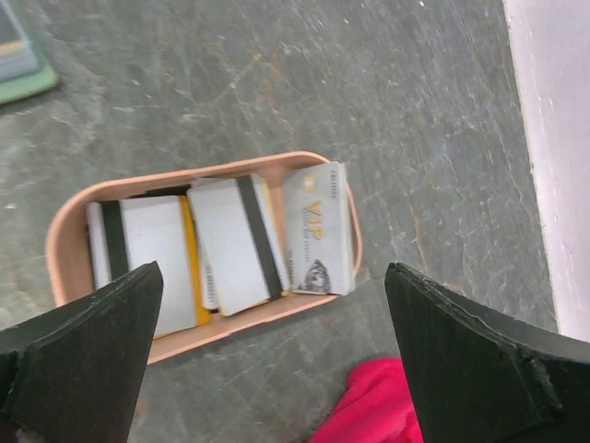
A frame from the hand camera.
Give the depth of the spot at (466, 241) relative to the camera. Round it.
About 16 in

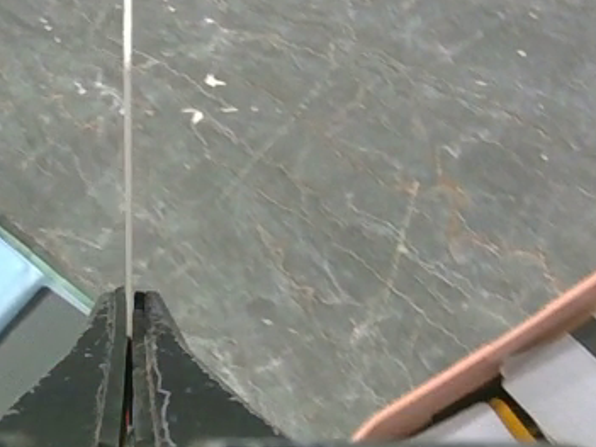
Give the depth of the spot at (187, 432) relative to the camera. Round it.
About 3 in

